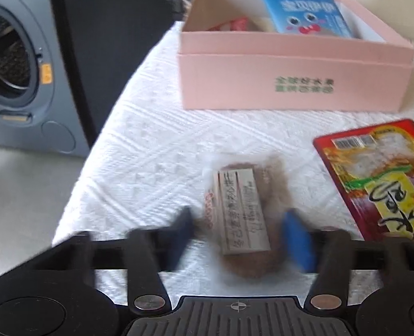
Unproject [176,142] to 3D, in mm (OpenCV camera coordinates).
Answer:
(-23, -18, 218)

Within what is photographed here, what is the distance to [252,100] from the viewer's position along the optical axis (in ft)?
0.773

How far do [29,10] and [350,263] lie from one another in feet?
2.762

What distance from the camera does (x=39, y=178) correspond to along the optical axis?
0.944m

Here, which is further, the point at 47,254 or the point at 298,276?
the point at 298,276

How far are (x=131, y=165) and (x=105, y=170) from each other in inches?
0.75

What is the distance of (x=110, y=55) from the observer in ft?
2.274

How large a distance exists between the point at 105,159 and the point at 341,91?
194 mm

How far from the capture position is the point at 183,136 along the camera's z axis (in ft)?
0.730

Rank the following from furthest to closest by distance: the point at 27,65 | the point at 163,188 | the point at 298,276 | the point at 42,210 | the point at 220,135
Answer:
the point at 42,210 > the point at 27,65 > the point at 220,135 > the point at 163,188 > the point at 298,276

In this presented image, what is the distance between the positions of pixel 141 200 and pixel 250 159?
0.253 feet

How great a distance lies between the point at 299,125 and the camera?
22.7 cm

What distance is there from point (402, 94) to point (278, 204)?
16.2cm

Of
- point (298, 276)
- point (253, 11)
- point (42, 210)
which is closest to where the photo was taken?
point (298, 276)

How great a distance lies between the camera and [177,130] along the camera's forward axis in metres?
0.229

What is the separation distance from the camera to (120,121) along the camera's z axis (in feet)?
0.788

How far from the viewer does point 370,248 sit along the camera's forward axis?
84 millimetres

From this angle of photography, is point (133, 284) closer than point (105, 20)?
Yes

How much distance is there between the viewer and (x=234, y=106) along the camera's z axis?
241 mm

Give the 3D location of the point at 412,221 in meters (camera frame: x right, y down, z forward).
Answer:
(0.119, 0.034, 0.143)

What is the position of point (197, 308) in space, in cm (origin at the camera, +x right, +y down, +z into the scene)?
(-0.3, 3.2, 6.2)

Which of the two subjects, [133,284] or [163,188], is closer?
[133,284]

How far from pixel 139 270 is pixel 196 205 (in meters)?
0.103
